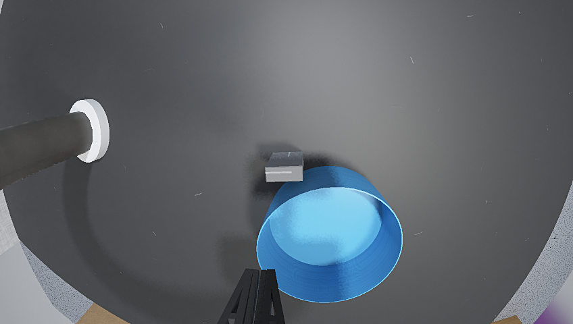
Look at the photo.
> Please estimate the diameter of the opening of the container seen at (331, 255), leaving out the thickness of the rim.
13.4 centimetres
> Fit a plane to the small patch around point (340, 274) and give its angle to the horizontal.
87 degrees
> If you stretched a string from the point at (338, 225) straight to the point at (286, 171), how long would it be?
10.8 centimetres
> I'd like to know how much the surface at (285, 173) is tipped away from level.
0 degrees
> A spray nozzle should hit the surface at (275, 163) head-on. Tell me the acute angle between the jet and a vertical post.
89 degrees
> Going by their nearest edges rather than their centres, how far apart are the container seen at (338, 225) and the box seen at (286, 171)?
0.5 centimetres
